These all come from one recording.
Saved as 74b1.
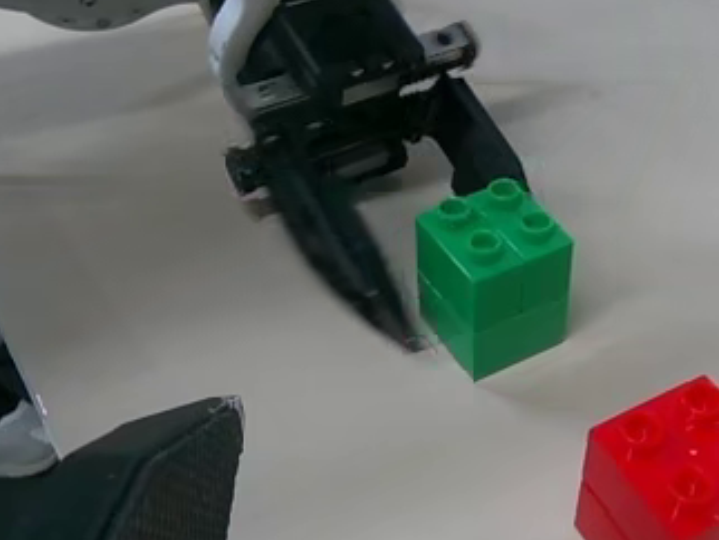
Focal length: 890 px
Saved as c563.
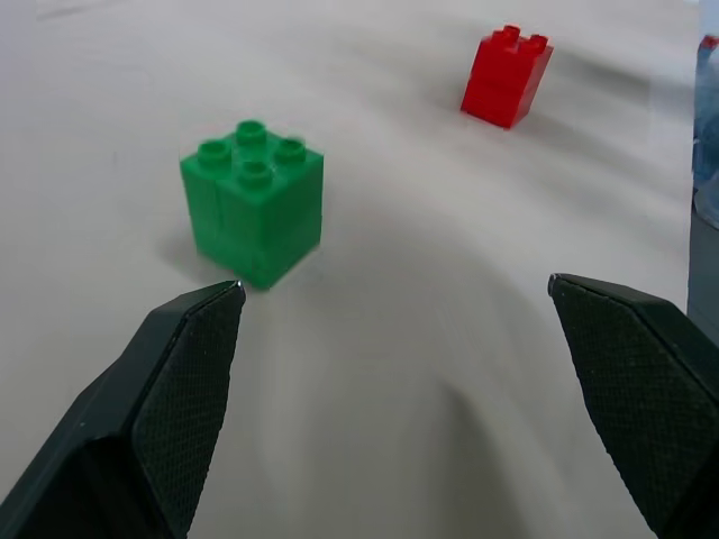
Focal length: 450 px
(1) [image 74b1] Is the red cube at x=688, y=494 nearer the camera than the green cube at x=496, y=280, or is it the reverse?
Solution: the red cube
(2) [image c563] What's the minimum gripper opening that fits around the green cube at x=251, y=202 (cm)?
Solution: around 5 cm
